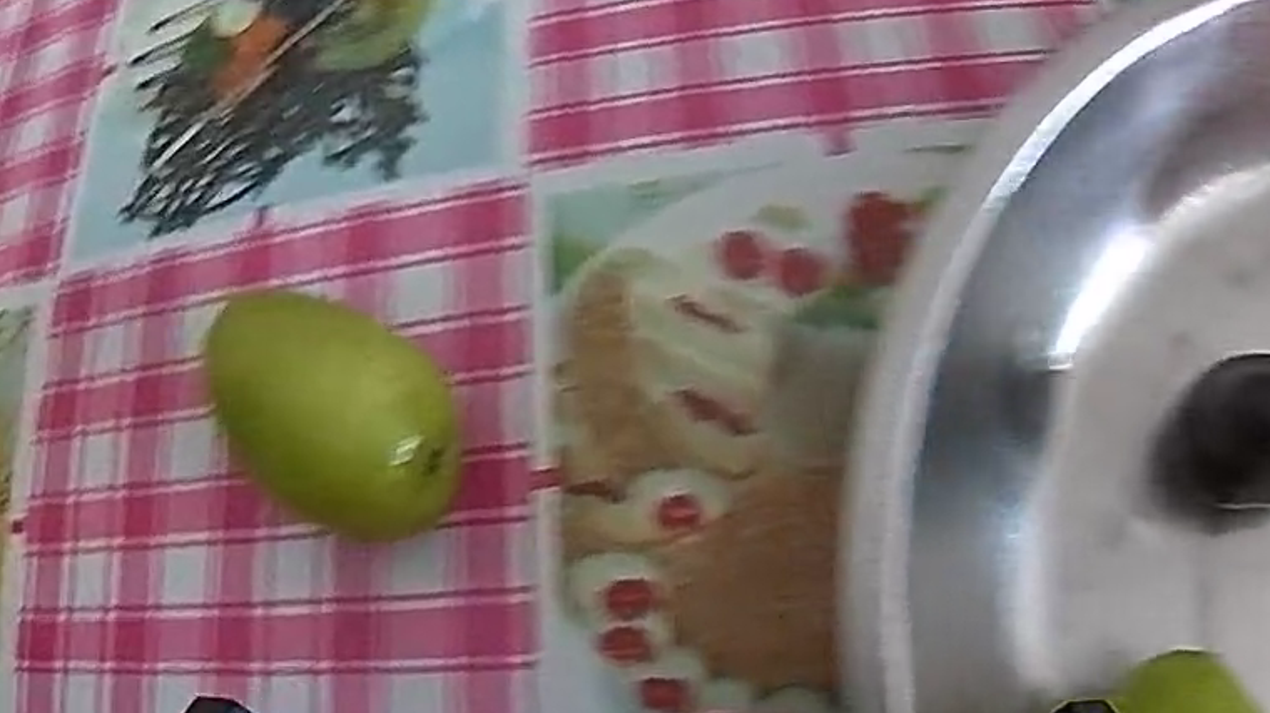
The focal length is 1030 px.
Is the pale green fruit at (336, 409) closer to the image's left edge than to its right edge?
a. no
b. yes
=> b
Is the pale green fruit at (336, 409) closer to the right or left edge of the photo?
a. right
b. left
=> b
